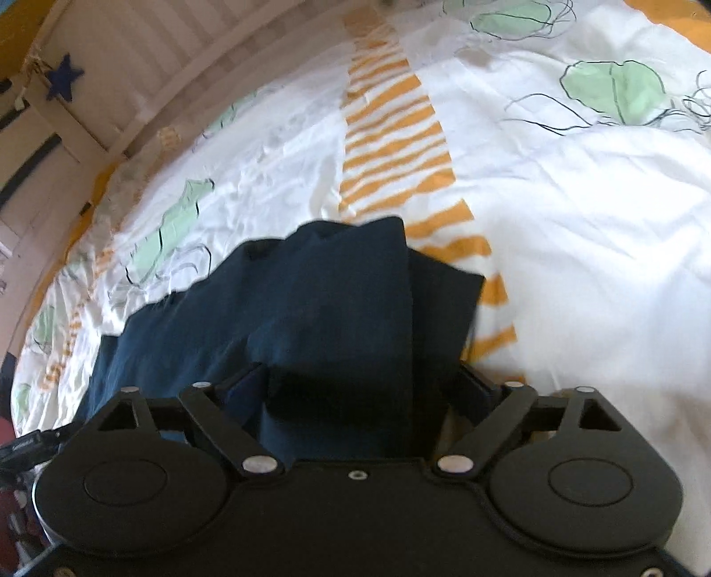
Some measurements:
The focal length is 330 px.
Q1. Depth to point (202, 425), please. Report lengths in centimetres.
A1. 6.7

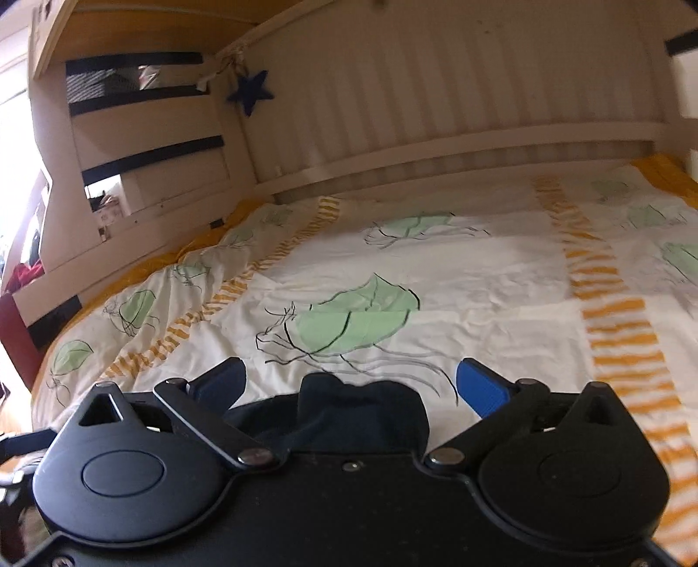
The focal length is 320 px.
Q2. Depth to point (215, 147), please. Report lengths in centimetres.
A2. 128.8

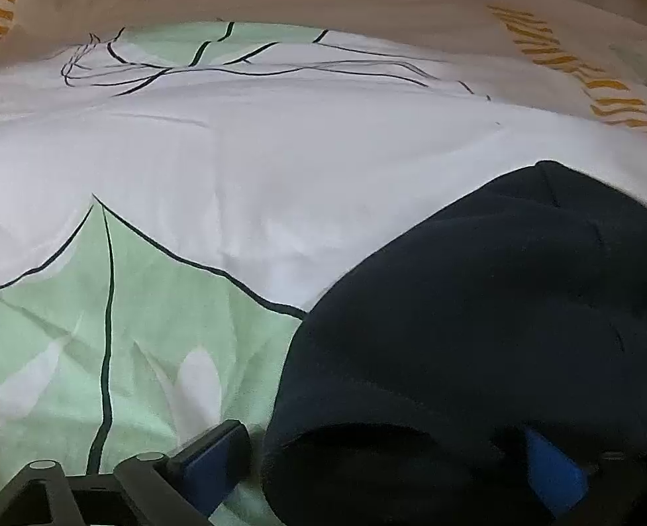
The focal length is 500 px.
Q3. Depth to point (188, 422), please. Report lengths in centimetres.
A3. 13.7

